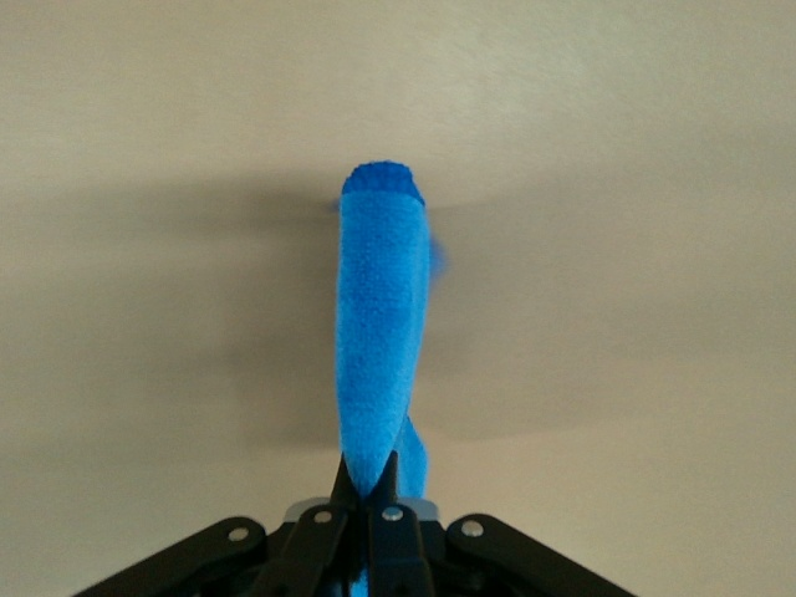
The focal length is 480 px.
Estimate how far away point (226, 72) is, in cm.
23.0
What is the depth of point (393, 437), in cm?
14.4
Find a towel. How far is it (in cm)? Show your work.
Pixel: (379, 336)
Endpoints: (381, 476), (390, 161)
Size in the image = sqrt((390 - 381)**2 + (476 - 161)**2) = 315 px
True size ~ 10.0 cm
Distance = focal length * true size / size in the image = 480 * 10.0 / 315 = 15.2 cm
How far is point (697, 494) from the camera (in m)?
0.321
